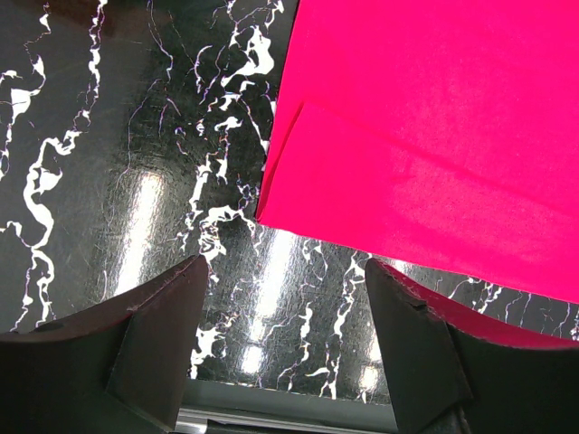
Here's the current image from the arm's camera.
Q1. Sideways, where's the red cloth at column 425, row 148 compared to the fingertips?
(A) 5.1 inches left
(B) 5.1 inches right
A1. B

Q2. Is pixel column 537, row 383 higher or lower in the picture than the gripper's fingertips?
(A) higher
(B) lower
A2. B

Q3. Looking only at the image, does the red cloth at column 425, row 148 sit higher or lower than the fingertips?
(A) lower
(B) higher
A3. B

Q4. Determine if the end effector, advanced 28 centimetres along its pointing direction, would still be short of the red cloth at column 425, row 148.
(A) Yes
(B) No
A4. B

